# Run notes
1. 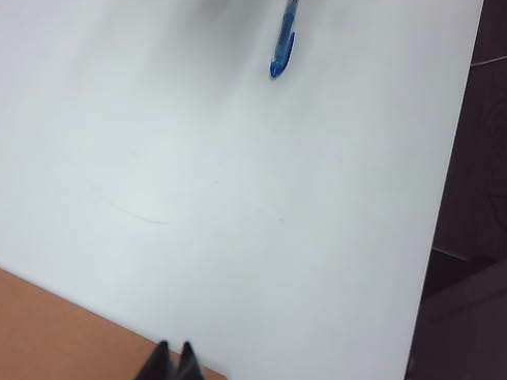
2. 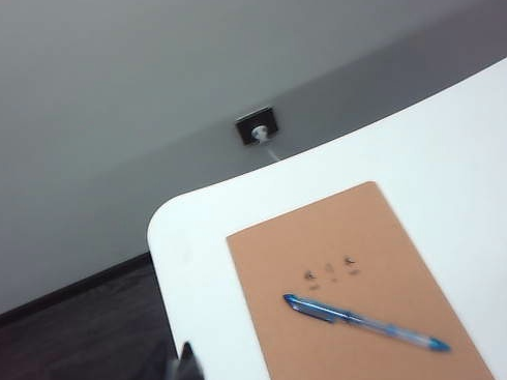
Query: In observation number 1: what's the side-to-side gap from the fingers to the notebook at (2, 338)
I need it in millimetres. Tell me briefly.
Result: Probably 143 millimetres to the left.
